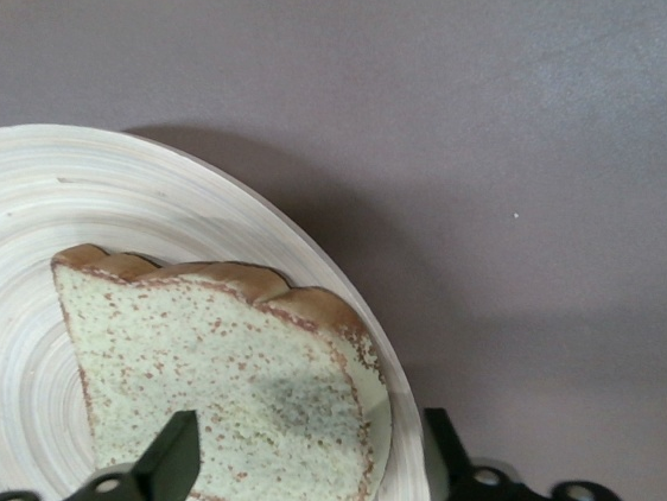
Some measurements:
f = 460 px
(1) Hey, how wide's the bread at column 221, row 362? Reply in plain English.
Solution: Side to side, the width of the bread at column 221, row 362 is about 12.0 centimeters.
